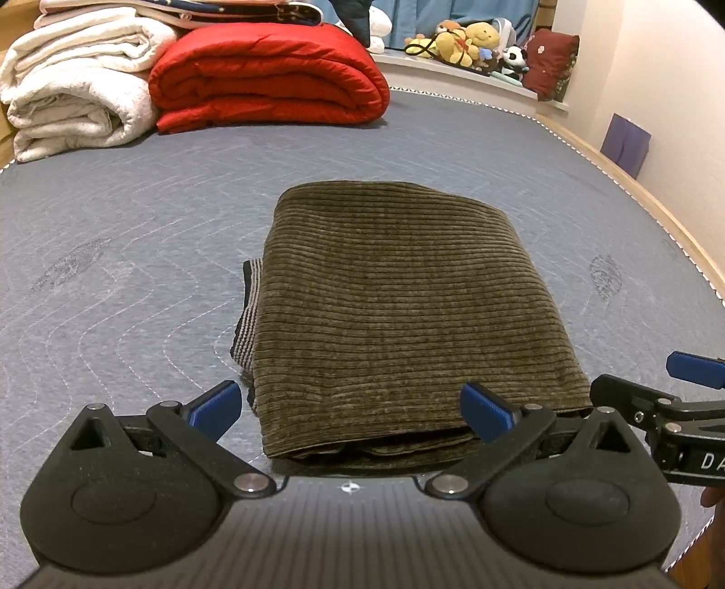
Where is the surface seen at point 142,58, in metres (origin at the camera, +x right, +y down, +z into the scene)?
(-0.507, -0.589, 0.531)

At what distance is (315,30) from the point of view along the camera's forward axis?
0.61 metres

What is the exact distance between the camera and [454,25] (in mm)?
1226

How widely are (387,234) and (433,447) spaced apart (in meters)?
0.18

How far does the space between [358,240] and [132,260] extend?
0.954 feet

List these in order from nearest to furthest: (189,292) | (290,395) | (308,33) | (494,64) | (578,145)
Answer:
(290,395) → (189,292) → (308,33) → (578,145) → (494,64)

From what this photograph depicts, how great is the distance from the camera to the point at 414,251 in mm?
293

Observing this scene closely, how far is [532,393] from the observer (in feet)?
0.72

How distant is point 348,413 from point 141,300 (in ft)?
0.87

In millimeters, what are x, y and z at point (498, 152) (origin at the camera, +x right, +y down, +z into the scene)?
(379, -398, 770)

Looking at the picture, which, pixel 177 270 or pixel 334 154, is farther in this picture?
pixel 334 154

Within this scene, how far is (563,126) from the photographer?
123.0 centimetres

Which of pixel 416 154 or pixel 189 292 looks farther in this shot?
pixel 416 154

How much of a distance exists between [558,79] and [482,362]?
5.048ft

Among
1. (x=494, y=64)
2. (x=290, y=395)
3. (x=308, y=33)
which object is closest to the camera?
(x=290, y=395)

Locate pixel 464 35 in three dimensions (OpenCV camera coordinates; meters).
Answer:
(0.502, -1.209, 1.113)

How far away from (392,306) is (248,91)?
678mm

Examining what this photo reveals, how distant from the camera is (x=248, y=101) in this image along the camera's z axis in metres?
0.67

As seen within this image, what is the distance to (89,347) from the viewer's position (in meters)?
0.27

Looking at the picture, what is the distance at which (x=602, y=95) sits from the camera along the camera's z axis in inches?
42.33

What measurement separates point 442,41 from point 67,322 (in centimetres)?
162.8

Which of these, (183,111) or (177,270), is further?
(183,111)

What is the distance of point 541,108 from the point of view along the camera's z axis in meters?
1.19
